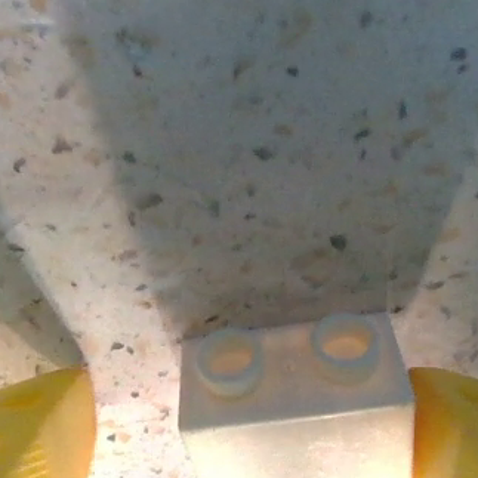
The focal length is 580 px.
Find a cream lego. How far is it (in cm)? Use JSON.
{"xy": [296, 392], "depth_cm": 7.7}
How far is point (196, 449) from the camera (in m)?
0.078
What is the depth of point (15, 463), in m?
0.063
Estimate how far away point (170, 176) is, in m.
0.071
